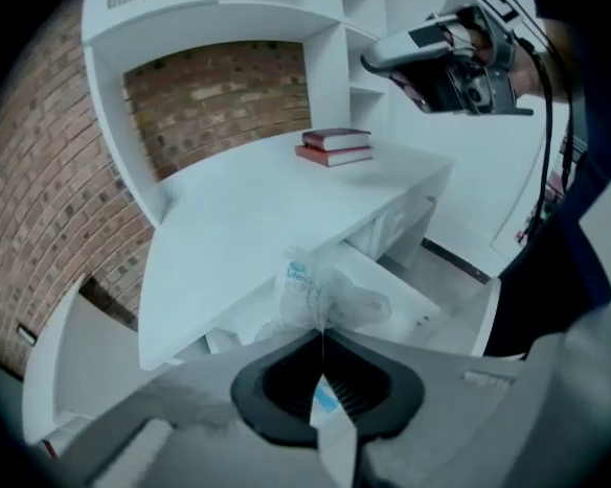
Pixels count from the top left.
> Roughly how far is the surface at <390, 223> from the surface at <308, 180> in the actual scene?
214mm
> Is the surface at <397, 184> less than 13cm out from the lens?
no
